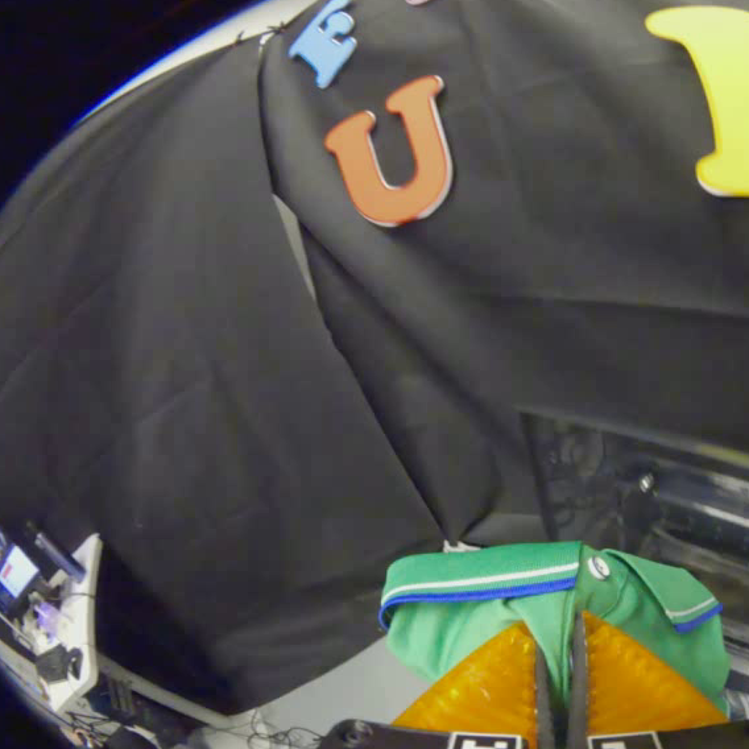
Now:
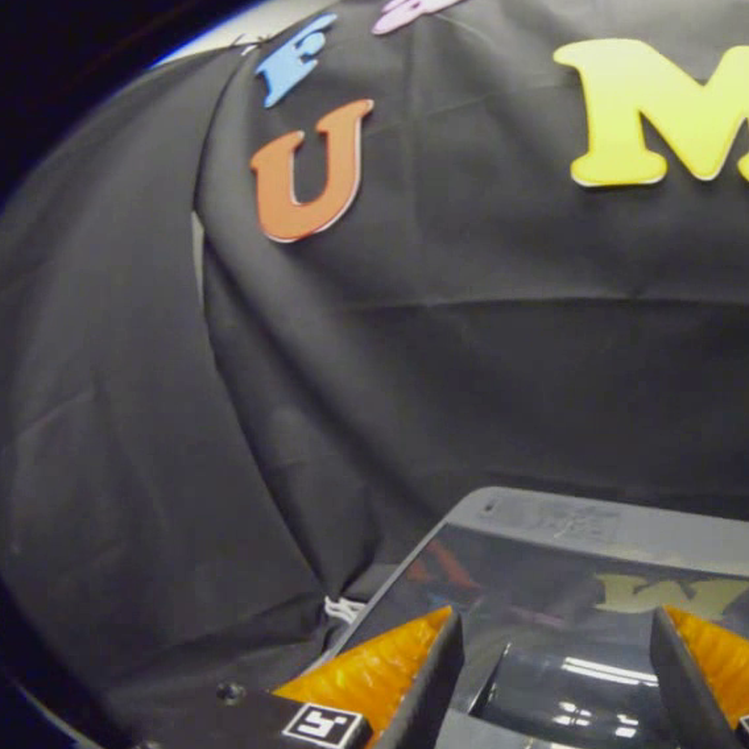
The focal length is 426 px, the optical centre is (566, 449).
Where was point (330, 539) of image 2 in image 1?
[453, 491]
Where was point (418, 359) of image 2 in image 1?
[541, 350]
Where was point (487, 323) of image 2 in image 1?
[611, 324]
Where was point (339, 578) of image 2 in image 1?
[460, 525]
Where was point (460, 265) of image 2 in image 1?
[580, 261]
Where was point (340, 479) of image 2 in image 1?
[466, 444]
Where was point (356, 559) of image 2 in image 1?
[478, 509]
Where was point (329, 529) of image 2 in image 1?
[453, 486]
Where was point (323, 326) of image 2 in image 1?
[441, 308]
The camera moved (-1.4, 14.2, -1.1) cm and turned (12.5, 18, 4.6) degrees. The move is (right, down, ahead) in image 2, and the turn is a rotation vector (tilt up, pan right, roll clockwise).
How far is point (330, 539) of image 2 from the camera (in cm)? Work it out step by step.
In image 1: (453, 491)
Lens distortion: too large to triangulate
Estimated depth ≈ 92.3 cm
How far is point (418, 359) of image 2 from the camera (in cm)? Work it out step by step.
In image 1: (541, 350)
Lens distortion: too large to triangulate
Estimated depth ≈ 65.0 cm
